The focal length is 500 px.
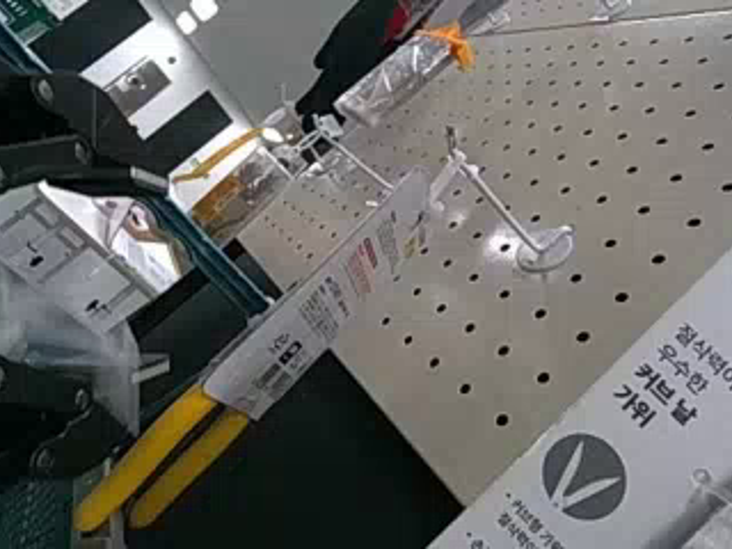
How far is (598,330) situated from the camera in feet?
0.806

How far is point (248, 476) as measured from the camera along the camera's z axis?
30.2 centimetres

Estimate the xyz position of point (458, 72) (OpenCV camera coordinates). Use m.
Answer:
(0.109, -0.237, 0.578)

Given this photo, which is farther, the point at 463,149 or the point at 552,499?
the point at 463,149

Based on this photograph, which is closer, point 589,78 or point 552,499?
point 552,499

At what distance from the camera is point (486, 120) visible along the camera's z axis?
46.0cm

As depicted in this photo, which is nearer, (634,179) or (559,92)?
(634,179)

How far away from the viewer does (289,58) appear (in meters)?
4.222

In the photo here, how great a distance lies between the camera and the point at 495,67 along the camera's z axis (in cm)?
53.1

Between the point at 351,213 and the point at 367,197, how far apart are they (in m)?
0.024

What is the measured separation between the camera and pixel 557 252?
294 mm

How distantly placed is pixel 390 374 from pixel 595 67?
0.323 meters

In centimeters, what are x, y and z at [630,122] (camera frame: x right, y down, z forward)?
(18.6, -10.7, 34.4)

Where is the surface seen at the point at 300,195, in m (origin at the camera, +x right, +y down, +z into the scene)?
(-0.074, -0.090, 0.568)

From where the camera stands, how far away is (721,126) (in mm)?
295

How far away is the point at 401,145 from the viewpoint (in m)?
0.517

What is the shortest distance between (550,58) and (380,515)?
0.439m

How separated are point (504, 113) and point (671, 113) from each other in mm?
150

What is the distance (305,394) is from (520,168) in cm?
23.0

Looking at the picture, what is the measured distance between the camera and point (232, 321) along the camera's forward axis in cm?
47.1

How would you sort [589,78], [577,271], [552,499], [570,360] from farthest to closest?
[589,78], [577,271], [570,360], [552,499]

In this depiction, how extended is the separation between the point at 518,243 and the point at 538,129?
13.4cm

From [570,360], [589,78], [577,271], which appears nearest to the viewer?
[570,360]
